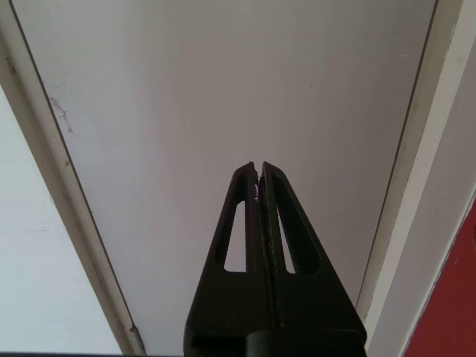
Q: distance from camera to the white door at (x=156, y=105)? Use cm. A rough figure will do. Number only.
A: 49
